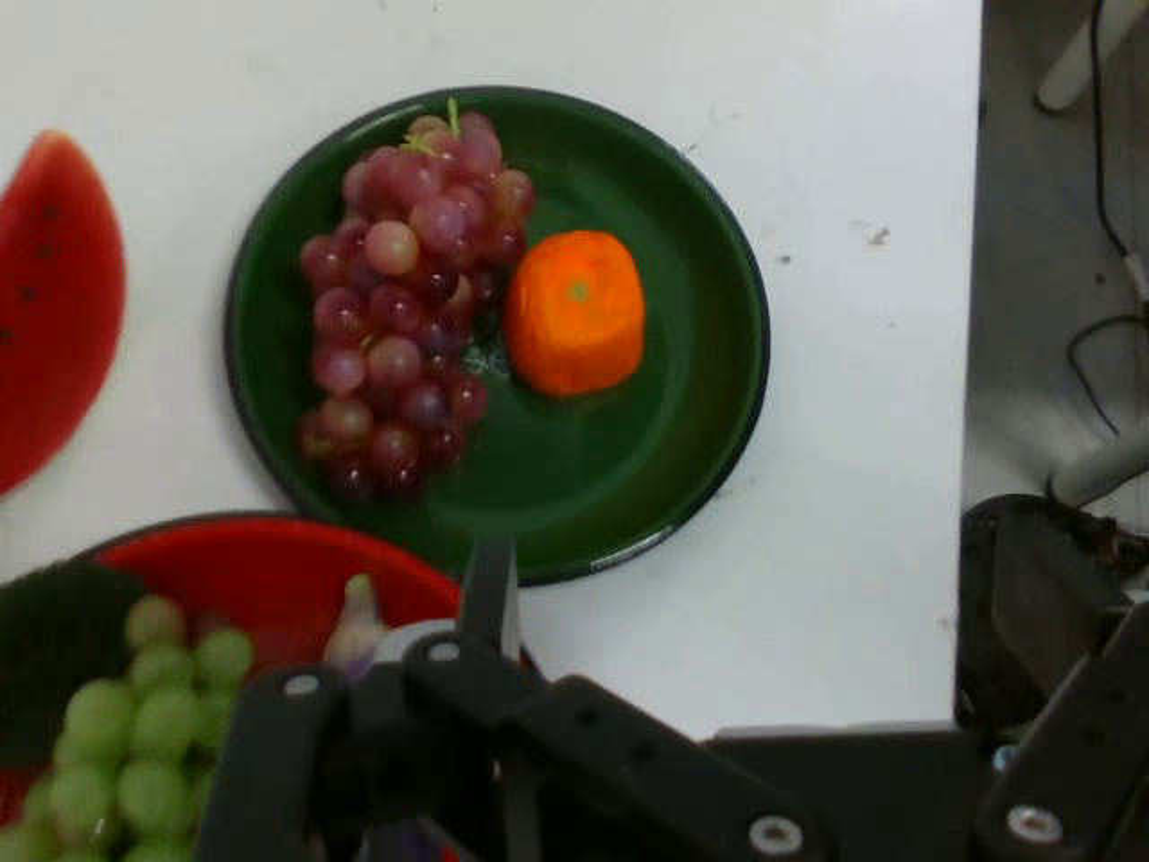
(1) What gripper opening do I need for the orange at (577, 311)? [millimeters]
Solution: About 56 mm across.
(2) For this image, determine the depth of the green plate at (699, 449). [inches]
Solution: 17.6 in from the camera.
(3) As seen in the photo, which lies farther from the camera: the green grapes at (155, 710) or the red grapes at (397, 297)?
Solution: The red grapes sits farther back.
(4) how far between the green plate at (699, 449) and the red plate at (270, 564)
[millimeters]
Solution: My estimate is 175 mm.
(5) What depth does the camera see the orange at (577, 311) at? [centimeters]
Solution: 42.8 cm, roughly.
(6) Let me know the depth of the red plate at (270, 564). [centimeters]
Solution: It's 40.8 cm away.
